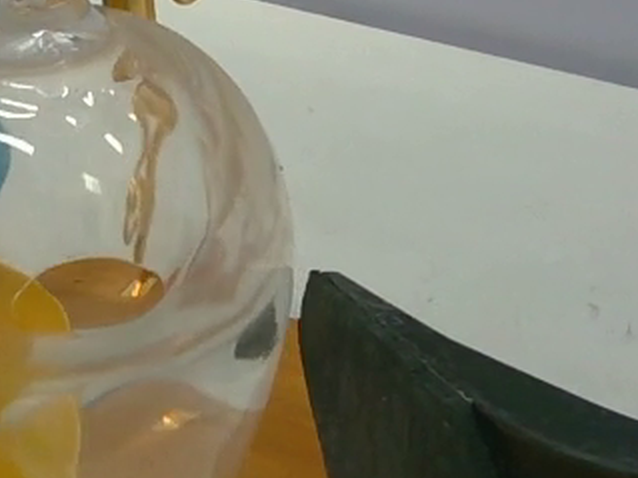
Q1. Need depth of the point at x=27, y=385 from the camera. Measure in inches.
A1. 5.4

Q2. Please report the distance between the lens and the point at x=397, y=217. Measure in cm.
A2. 45.7

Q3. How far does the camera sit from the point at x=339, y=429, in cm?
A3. 13.4

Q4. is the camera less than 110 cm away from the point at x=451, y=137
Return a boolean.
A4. True

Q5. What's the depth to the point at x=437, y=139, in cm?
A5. 49.9

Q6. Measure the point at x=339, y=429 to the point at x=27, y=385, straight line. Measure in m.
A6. 0.049

